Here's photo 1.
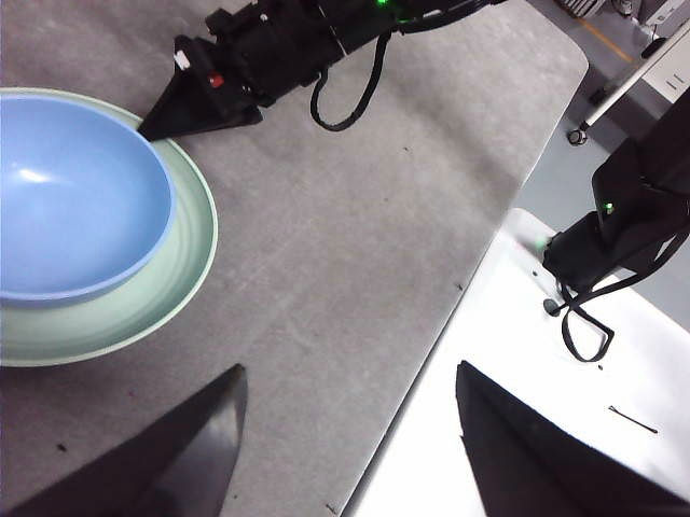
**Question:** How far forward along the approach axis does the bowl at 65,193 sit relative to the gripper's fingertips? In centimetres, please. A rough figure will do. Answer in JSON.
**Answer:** {"result_cm": 21}

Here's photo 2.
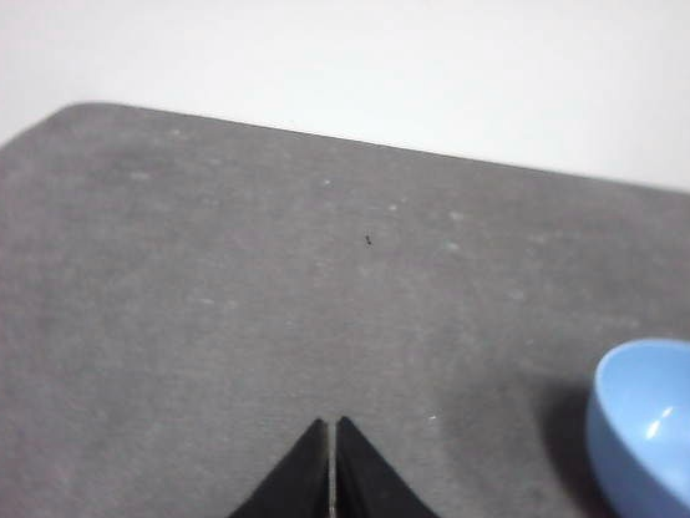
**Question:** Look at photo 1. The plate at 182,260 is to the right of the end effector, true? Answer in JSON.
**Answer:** {"result": false}

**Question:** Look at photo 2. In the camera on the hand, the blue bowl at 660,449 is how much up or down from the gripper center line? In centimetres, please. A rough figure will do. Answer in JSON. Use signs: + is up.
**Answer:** {"up_cm": -11}

